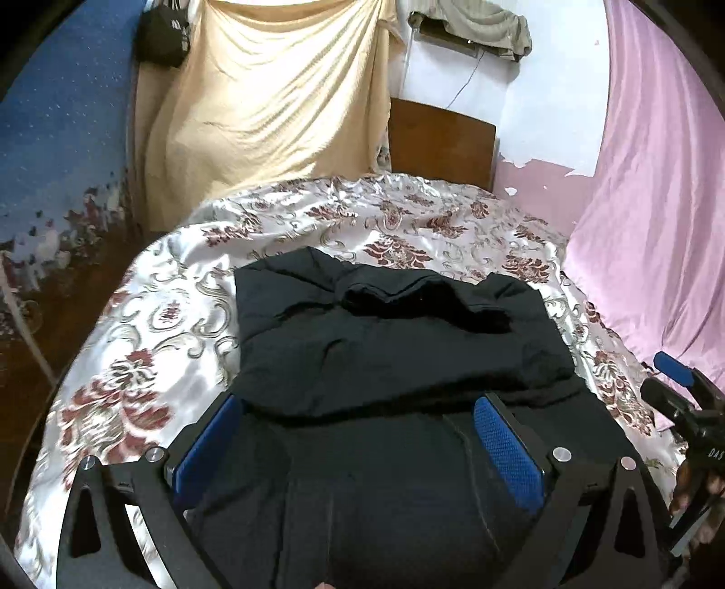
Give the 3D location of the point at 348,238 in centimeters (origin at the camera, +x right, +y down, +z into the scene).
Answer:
(-2.3, -17.7, 63.0)

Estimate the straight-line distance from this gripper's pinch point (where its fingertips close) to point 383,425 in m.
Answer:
0.14

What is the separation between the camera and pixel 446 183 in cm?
147.4

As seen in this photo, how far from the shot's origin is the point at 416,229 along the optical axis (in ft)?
2.48

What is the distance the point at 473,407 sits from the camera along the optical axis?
0.890ft

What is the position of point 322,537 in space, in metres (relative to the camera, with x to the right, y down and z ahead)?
(-0.025, 0.160, 0.153)

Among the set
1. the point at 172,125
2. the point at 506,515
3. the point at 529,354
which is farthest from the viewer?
the point at 172,125

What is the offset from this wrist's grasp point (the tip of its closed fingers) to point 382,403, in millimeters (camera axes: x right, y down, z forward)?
(23, 46, 118)

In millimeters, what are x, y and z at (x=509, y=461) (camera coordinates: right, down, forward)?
(50, 49, 74)

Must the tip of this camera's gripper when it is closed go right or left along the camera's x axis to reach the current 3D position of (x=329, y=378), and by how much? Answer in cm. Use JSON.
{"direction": "left", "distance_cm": 2.6}

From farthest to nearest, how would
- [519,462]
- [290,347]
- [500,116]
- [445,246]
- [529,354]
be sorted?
1. [500,116]
2. [445,246]
3. [529,354]
4. [290,347]
5. [519,462]

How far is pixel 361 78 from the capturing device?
1032mm

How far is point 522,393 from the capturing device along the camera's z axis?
0.946 feet

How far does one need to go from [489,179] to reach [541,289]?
1.35 metres

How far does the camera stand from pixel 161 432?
0.19 m

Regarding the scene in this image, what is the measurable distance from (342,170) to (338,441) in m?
1.31

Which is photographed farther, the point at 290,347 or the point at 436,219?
the point at 436,219

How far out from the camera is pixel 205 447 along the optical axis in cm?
7.6

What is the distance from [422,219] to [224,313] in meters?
0.64

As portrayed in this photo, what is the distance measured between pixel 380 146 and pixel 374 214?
3.107ft

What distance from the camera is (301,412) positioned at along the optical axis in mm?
243

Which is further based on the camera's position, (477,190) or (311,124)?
(477,190)

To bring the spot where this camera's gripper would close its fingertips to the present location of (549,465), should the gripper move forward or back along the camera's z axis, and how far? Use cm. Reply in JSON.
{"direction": "back", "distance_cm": 7.3}

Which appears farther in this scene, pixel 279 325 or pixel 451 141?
pixel 451 141

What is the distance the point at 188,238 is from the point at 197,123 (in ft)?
2.78

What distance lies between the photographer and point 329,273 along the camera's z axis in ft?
1.27

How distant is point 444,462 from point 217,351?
273mm
